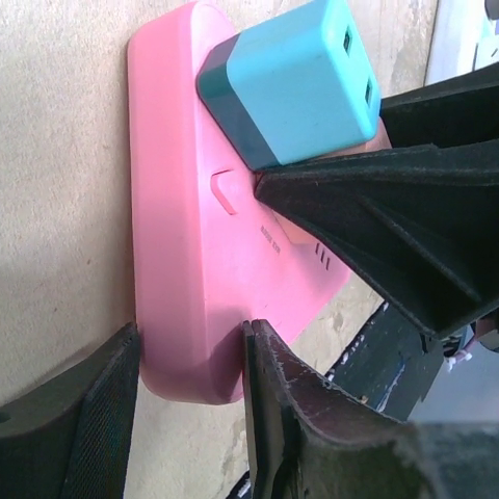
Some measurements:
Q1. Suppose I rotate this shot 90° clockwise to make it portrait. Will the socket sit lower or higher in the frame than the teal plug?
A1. higher

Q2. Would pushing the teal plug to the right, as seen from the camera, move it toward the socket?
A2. no

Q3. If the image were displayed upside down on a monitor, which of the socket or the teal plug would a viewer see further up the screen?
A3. the socket

